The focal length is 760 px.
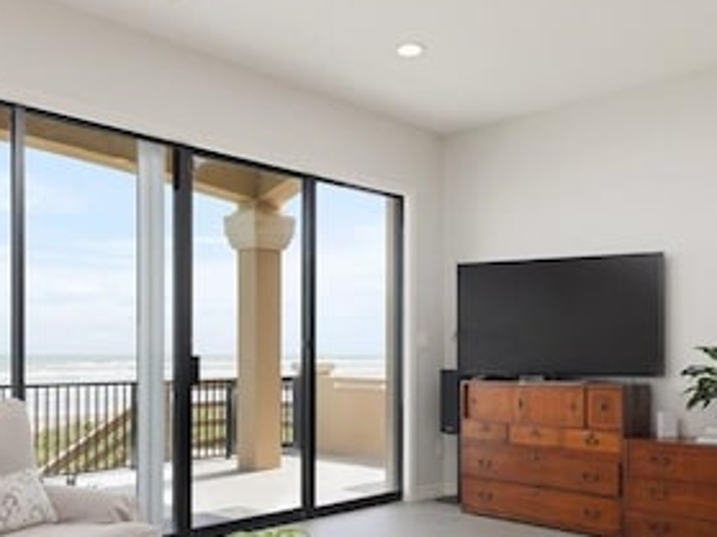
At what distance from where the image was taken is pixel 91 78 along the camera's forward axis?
389 cm

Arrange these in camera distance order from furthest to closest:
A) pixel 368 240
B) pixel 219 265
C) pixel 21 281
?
pixel 368 240
pixel 219 265
pixel 21 281

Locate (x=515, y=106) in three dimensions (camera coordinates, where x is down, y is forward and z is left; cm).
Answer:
(-107, 529, -106)

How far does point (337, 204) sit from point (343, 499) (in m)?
2.06

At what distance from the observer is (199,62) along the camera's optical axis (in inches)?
172

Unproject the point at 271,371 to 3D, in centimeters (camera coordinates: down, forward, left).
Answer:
(68, 490, 57)

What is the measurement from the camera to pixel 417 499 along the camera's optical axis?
5.42m

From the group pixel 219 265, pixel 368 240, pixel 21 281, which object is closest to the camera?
pixel 21 281

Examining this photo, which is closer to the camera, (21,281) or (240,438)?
(21,281)

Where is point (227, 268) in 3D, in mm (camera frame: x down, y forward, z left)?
(16, 4616, 791)

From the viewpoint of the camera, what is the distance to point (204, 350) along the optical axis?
4390 millimetres

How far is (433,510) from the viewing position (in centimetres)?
509

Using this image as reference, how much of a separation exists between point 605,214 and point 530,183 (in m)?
0.61

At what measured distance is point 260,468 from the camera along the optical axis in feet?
16.0

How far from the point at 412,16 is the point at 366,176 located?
151cm

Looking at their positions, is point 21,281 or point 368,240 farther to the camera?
point 368,240

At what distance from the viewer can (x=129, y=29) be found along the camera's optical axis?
4.07m

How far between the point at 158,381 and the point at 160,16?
74.1 inches

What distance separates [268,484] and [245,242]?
1.57 m

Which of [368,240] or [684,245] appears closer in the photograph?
[684,245]

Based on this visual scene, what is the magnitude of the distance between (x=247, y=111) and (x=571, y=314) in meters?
2.36

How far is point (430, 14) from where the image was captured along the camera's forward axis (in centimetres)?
393

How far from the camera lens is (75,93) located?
381 centimetres
